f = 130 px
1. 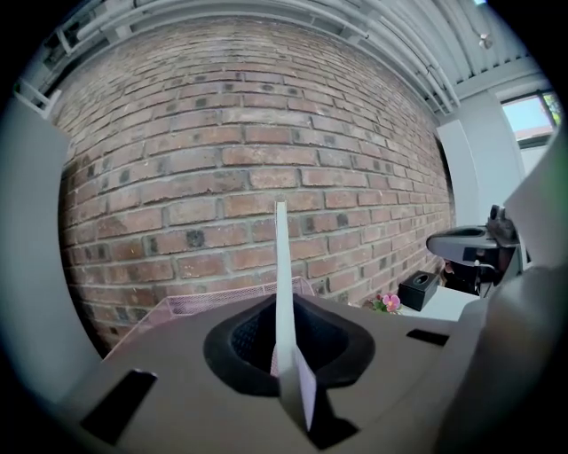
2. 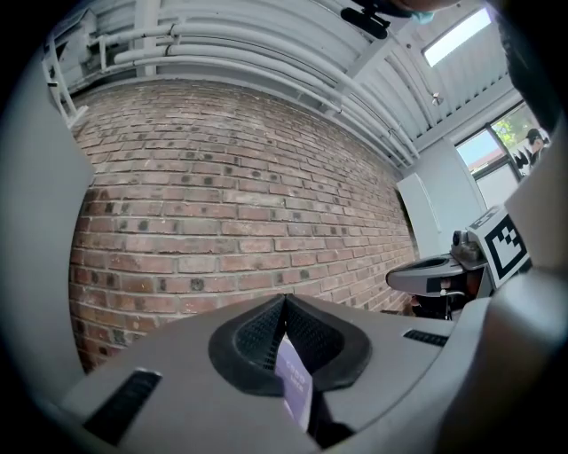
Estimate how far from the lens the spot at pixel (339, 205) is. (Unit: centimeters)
Roughly 70.2 cm.

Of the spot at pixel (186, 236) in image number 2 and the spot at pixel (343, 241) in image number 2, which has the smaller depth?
The closer one is the spot at pixel (186, 236) in image number 2.

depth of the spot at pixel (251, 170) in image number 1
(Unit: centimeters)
Close to 28.1 cm.

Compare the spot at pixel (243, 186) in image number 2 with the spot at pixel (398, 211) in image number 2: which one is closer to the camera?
The nearer one is the spot at pixel (243, 186) in image number 2.

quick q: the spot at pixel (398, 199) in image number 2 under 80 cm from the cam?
no

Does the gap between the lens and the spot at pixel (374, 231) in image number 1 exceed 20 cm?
yes

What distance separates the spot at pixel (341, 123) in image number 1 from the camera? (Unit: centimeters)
It's roughly 35.3 cm from the lens.

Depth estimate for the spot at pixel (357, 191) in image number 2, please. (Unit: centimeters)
Roughly 85.0 cm from the viewpoint.

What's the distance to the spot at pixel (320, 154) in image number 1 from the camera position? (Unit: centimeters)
It's about 32.9 cm away.

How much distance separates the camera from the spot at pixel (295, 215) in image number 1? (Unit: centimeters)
Depth: 31.2 cm.

